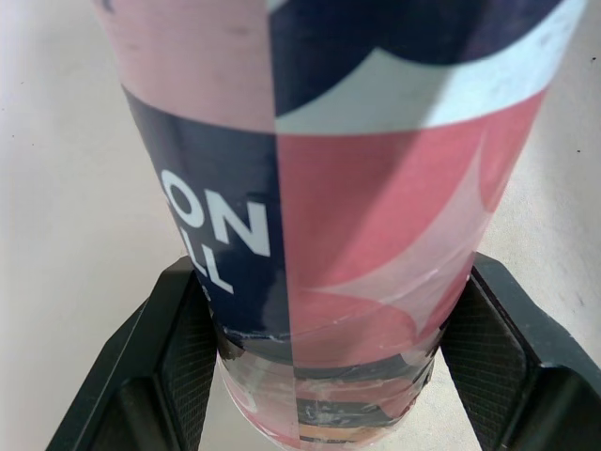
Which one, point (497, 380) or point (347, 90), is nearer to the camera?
point (347, 90)

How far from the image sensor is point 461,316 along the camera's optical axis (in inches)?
2.89

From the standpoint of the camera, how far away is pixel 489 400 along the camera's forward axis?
6.6 centimetres

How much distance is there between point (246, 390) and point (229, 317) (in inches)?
0.89

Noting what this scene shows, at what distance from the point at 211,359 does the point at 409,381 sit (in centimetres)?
4.1

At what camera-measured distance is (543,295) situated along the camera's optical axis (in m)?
0.135

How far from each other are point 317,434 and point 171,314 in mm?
41

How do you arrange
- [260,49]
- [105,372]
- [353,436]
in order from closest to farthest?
[260,49] < [105,372] < [353,436]

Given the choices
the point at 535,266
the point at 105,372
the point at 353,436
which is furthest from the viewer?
the point at 535,266

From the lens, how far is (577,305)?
0.437 feet

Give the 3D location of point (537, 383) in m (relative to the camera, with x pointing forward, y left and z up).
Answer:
(0.056, -0.036, -0.024)

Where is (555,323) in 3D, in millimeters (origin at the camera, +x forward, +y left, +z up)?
(60, -42, -16)

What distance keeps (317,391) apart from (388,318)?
2.1 cm

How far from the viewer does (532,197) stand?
0.143 meters

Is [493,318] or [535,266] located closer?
[493,318]

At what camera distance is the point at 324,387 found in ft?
0.215

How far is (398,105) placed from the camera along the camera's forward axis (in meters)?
0.041

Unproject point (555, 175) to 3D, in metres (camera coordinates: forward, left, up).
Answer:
(0.143, -0.100, 0.020)

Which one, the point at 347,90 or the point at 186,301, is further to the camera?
the point at 186,301

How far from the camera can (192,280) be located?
7.1 cm

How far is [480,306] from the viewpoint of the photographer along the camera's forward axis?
0.219 ft
